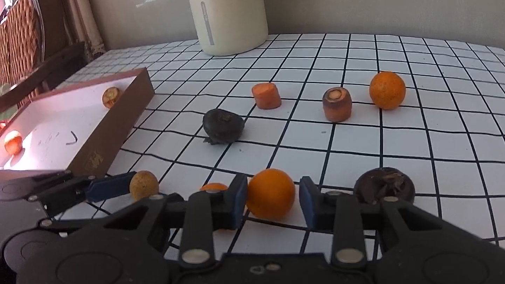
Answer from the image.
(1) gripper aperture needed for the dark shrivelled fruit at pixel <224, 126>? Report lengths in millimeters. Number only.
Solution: 39
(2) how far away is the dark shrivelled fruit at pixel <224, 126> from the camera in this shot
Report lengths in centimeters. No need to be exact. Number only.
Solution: 24
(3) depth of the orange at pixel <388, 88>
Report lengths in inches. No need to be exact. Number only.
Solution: 9
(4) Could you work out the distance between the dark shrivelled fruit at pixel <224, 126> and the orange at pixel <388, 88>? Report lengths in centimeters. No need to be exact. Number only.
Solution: 16
